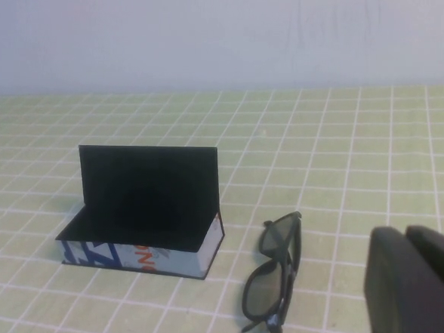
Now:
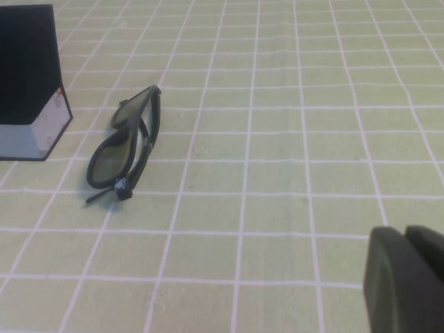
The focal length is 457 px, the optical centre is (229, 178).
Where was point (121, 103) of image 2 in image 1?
[265, 223]
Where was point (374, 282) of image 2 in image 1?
on the gripper
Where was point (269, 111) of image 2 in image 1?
hidden
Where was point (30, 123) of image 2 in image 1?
[197, 251]
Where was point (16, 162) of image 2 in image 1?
[181, 279]
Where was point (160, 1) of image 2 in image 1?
[295, 107]
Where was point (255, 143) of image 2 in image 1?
hidden
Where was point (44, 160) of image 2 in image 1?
[203, 279]
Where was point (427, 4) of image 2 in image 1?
out of view
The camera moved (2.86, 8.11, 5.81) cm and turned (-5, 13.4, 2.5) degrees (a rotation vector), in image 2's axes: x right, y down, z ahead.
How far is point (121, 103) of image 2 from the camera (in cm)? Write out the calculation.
Match in image 1: (265, 223)
Lens distortion: small
Without the rotation = (265, 223) rotated by (5, -13.4, -2.5) degrees = (159, 184)
Parallax in y = 184 − 103 = 81 px
Pixels from centre = 184 − 178 = 6 px
Depth = (focal length × move down − pixels from centre × move ahead) ÷ parallax = (457 × 8.11 − 6 × 5.81) ÷ 81 = (3706.27 − 34.86) ÷ 81 = 3671.41 ÷ 81 = 45.3 cm
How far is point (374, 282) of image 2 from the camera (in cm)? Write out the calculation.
Match in image 1: it moves with the camera, so can't triangulate
Depth by eye ≈ 11.2 cm
